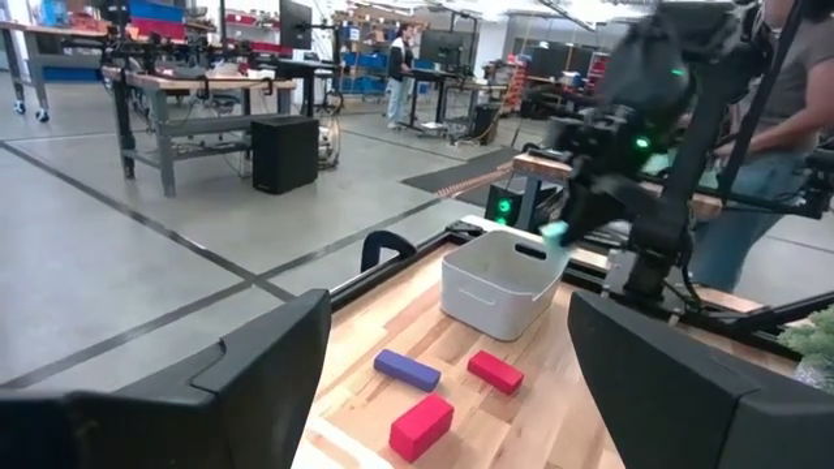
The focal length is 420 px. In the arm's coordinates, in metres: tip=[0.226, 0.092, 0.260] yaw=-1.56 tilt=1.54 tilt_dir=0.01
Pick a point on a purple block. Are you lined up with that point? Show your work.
Purple block: at (407, 370)
Spot straight below the gripper: below the image
Offset right in the image: about 0.001 m
Offset up in the image: about 0.295 m
Image right, in the arm's axes = (cos(yaw), sin(yaw)) = (cos(-1.56), sin(-1.56)) = (0.011, -1.000)
Image up, in the arm's axes = (-sin(yaw), cos(yaw)) = (1.000, 0.011)
Move = offset right * image right + offset up * image up = 0.001 * (0.011, -1.000) + 0.295 * (1.000, 0.011) = (0.295, 0.002) m
Target = tip + move = (0.226, 0.092) + (0.295, 0.002) = (0.521, 0.094) m
Distance to move = sqrt(0.295^2 + 0.002^2) = 0.295 m
Lined up (within 0.02 m)? 0.295 >= 0.02, so no
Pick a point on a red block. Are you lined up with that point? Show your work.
Red block: at (421, 425)
Spot straight below the gripper: below the image
Offset right in the image: about 0.016 m
Offset up in the image: about 0.206 m
Image right, in the arm's axes = (cos(yaw), sin(yaw)) = (cos(-1.56), sin(-1.56)) = (0.011, -1.000)
Image up, in the arm's axes = (-sin(yaw), cos(yaw)) = (1.000, 0.011)
Move = offset right * image right + offset up * image up = 0.016 * (0.011, -1.000) + 0.206 * (1.000, 0.011) = (0.206, -0.014) m
Target = tip + move = (0.226, 0.092) + (0.206, -0.014) = (0.432, 0.078) m
Distance to move = sqrt(0.206^2 + (-0.014)^2) = 0.206 m
Lined up (within 0.02 m)? 0.206 >= 0.02, so no
